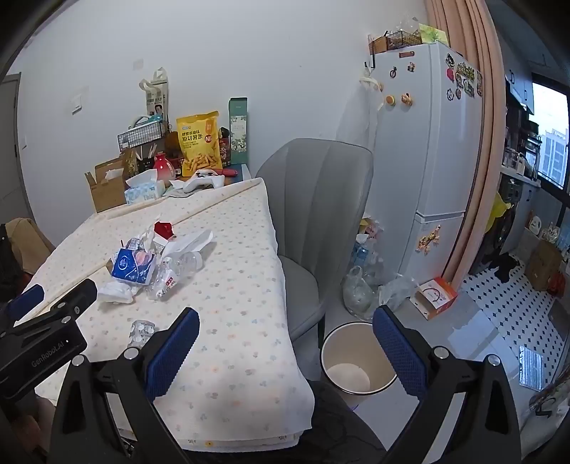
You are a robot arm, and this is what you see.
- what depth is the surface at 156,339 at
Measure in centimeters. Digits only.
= 7.3
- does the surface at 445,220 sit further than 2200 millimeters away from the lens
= no
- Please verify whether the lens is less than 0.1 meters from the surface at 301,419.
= no
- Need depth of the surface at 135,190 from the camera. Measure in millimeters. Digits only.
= 620
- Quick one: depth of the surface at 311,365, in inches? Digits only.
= 35.5
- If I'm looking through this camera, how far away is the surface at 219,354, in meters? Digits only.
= 0.227
